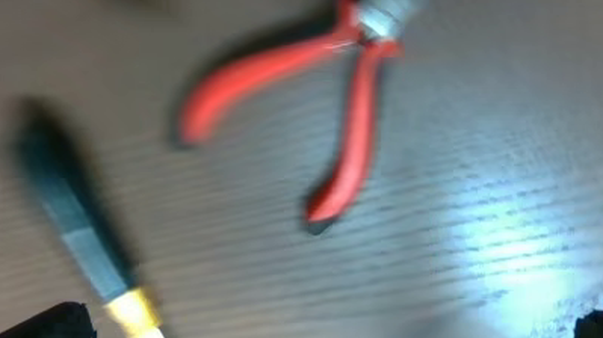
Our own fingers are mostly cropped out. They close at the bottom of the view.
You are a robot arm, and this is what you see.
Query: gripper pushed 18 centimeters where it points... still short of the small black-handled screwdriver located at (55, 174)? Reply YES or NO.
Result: NO
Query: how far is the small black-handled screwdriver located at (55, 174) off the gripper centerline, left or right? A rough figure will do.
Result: left 4 inches
